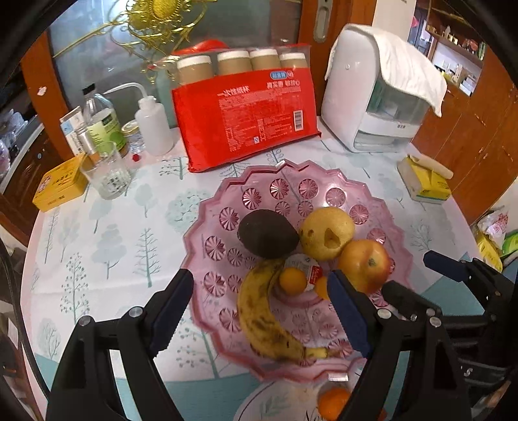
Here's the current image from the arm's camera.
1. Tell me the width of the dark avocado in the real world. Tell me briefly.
7.2 cm or so.
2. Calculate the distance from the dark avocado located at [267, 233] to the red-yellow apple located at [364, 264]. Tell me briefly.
About 11.4 cm.
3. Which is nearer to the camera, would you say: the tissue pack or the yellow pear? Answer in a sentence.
That's the yellow pear.
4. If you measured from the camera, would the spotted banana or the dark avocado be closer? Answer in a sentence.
I'd say the spotted banana.
